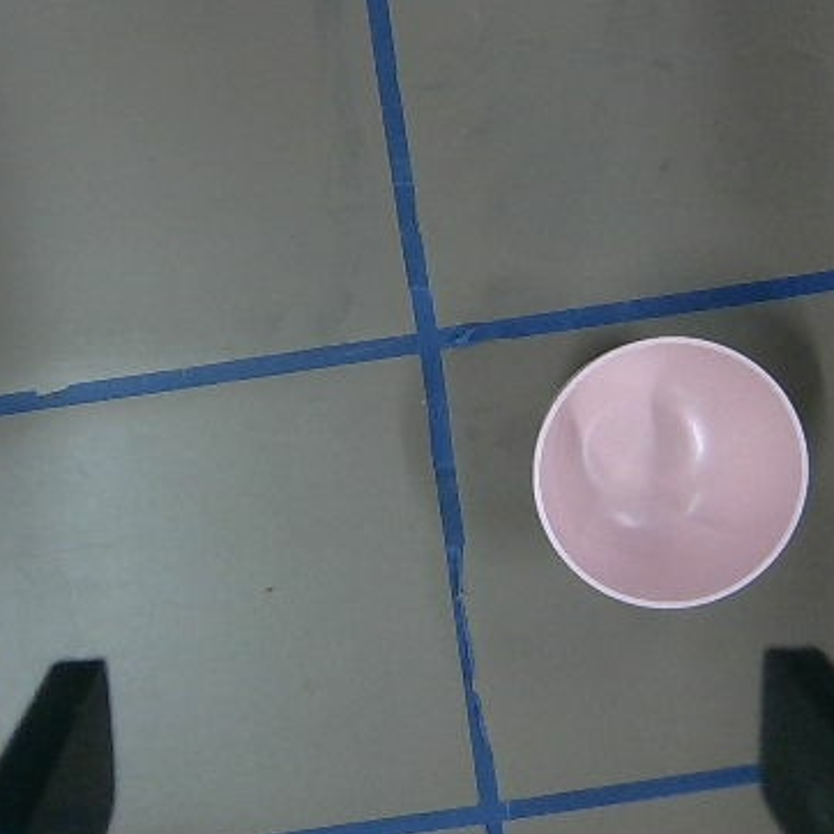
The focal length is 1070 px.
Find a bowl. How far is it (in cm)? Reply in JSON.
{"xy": [671, 450], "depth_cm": 51.4}
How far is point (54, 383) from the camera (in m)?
0.51
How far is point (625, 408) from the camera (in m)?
0.51
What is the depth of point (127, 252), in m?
0.51
